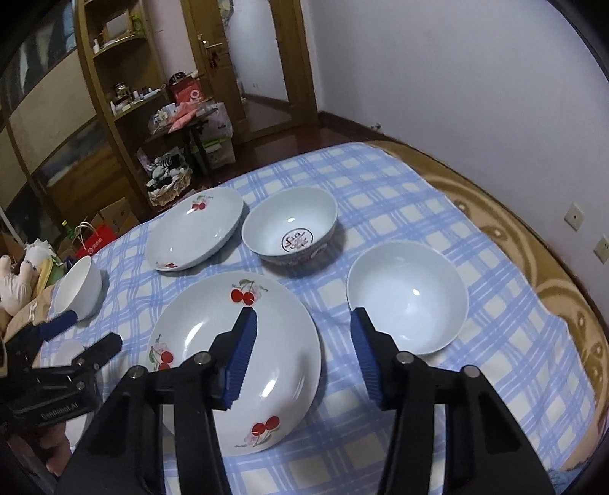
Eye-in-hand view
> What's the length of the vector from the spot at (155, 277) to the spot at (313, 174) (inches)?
12.3 inches
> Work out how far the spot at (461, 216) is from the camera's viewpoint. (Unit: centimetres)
29.1 centimetres
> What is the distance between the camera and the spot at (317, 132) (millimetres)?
1811 millimetres
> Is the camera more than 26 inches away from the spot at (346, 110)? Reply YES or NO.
YES
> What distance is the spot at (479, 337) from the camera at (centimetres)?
17.4 centimetres
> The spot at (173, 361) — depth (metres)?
0.212 metres
